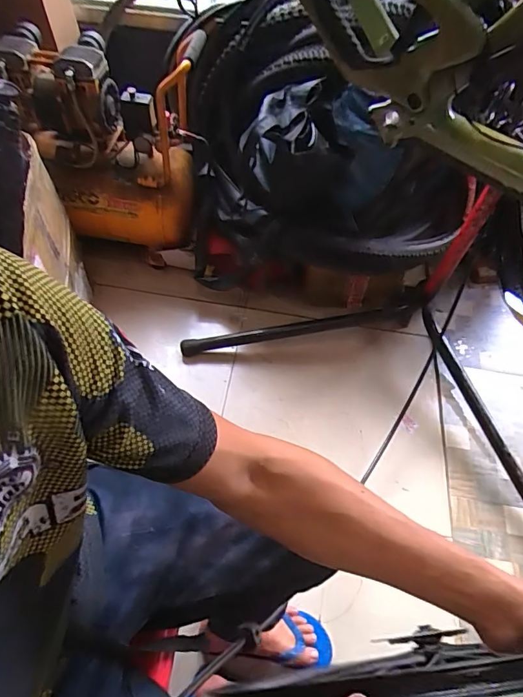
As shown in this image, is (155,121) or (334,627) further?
(155,121)

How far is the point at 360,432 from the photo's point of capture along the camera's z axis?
1.23 meters

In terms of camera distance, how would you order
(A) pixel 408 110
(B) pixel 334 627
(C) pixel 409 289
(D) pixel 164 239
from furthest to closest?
(C) pixel 409 289 → (D) pixel 164 239 → (B) pixel 334 627 → (A) pixel 408 110

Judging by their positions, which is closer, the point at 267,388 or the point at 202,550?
the point at 202,550

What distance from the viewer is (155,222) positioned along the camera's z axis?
4.189 feet

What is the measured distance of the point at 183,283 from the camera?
4.717 feet

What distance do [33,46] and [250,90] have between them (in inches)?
21.35

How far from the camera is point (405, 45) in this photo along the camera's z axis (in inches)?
24.68

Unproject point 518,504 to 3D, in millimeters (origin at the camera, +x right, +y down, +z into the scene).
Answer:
(628, 381, 1119)

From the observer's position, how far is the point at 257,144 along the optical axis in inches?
42.54

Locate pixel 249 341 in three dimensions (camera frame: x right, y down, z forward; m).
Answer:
(-0.034, -0.021, 1.294)

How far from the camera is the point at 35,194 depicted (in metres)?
1.00

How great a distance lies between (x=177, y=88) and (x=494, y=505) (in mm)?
1351

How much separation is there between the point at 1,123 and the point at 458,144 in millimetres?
663

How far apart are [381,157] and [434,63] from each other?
1.946ft

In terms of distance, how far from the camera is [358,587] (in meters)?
0.96

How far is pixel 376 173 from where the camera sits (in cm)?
121.4

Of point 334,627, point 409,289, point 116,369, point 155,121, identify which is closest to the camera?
point 116,369

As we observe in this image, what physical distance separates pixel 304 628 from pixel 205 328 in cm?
86.1

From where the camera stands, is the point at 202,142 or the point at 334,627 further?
the point at 202,142

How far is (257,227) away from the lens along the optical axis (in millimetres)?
1189

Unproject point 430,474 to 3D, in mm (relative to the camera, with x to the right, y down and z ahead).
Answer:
(433, 324, 1174)

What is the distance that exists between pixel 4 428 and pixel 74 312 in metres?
0.08
